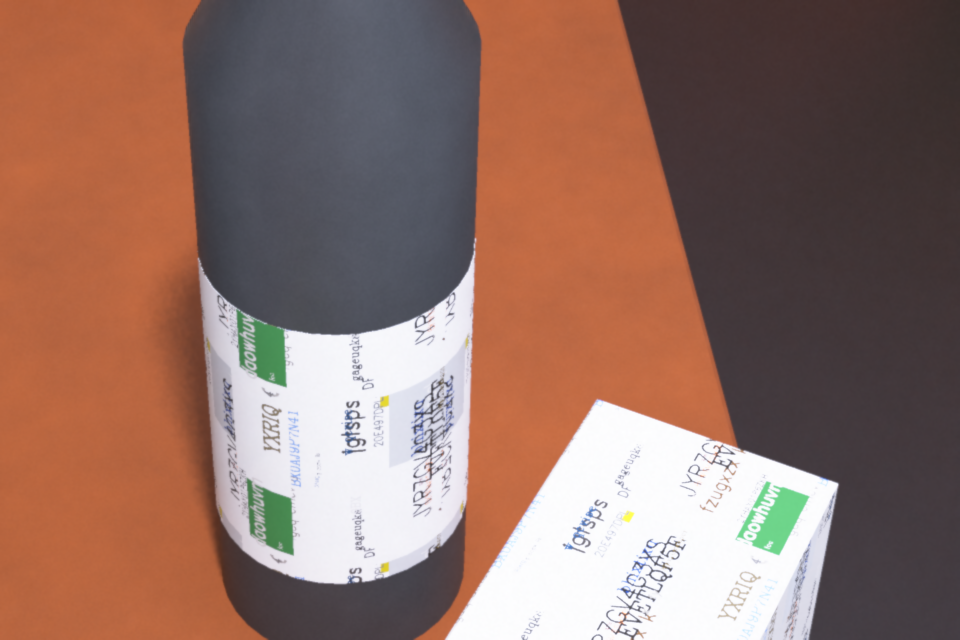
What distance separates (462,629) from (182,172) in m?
0.502

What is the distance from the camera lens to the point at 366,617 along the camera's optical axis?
79.8cm

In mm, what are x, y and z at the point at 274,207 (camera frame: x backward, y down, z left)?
(-675, -33, 60)

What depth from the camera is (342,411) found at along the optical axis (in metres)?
0.728

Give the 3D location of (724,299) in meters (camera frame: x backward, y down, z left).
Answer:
(-1.883, -0.017, -0.198)

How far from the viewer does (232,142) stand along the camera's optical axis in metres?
0.667

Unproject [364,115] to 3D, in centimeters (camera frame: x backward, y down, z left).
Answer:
(-65.3, -5.7, 3.2)

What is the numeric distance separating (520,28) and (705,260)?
85.1cm

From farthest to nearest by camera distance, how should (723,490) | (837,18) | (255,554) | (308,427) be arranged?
(837,18) > (255,554) > (308,427) > (723,490)

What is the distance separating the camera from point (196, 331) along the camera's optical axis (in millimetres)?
931

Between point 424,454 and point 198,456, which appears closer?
point 424,454

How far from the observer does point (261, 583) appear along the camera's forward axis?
797mm

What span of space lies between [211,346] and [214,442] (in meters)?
0.049

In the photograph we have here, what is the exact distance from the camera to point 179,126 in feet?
3.369

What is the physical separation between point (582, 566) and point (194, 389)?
0.382 metres

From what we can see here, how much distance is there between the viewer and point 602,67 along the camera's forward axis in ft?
3.500

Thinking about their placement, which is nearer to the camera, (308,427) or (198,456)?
(308,427)

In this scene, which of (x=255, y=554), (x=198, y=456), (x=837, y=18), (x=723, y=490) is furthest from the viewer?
(x=837, y=18)

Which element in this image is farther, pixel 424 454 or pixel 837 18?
pixel 837 18

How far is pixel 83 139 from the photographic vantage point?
3.341 feet

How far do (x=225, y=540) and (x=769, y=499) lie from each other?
0.289m

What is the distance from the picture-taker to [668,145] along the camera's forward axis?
2.027m

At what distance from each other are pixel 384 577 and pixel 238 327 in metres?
0.117
